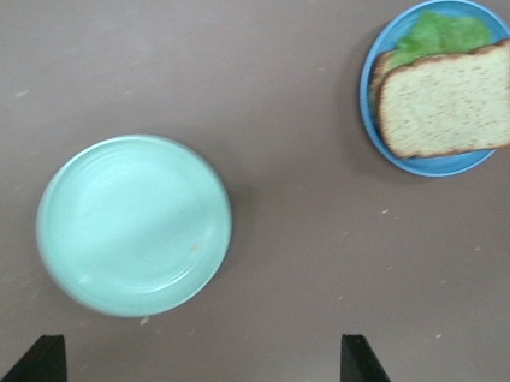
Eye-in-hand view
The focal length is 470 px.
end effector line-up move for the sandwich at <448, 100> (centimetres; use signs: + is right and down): [23.8, -10.6]
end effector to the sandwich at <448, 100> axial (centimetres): 34.3
